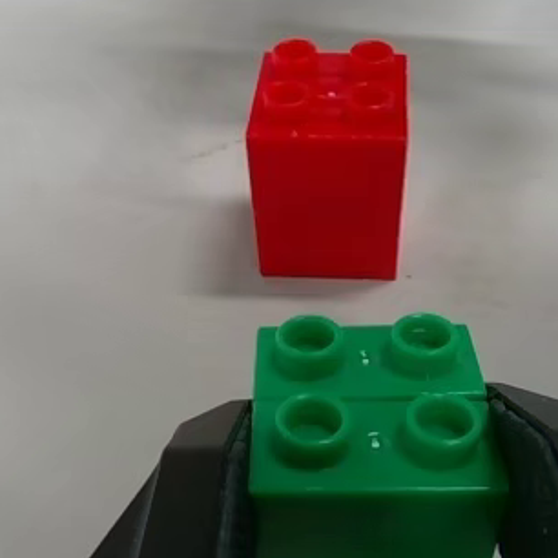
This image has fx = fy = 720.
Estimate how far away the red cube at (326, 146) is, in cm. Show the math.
True span ~ 4.5 cm
Opposite edges: (324, 275), (329, 53)
Apparent span = sqrt((329 - 324)**2 + (275 - 53)**2) = 222 px
Depth = focal length * true span / apparent span = 720 * 4.5 / 222 = 14.6 cm
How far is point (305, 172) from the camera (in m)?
0.14
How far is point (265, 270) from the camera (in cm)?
15.8
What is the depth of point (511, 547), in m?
0.09
